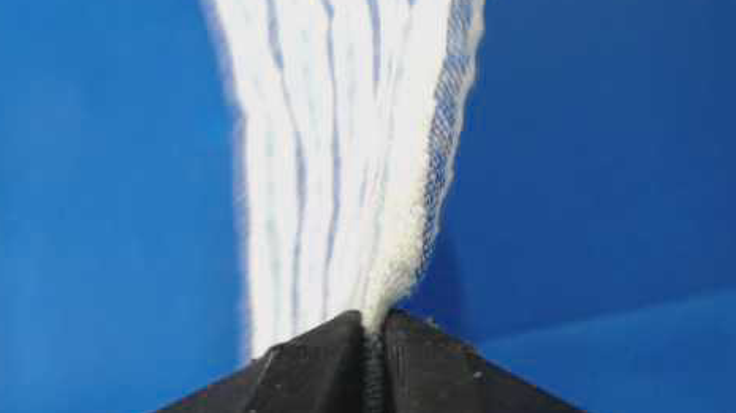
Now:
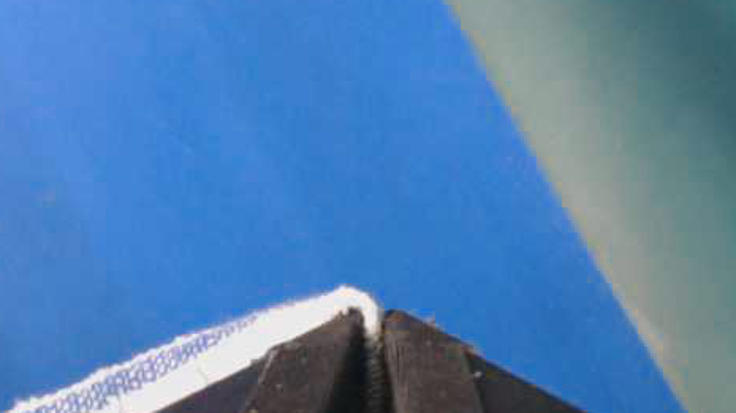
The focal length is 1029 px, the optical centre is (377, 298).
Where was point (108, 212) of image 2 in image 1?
out of view
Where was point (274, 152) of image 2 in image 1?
out of view
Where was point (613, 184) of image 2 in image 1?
out of view
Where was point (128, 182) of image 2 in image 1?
out of view
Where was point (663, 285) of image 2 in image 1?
out of view
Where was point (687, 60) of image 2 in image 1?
out of view
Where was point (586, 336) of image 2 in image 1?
out of view
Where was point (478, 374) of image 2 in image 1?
on the gripper
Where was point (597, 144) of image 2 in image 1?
out of view
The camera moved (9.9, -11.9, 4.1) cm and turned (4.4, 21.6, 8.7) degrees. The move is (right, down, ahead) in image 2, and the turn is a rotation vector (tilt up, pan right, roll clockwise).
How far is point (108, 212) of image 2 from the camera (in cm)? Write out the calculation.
Match in image 1: out of view, so can't triangulate
Depth by eye ~ 34.0 cm
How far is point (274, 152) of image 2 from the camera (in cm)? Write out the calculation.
Match in image 1: out of view, so can't triangulate
Depth by eye ~ 35.8 cm
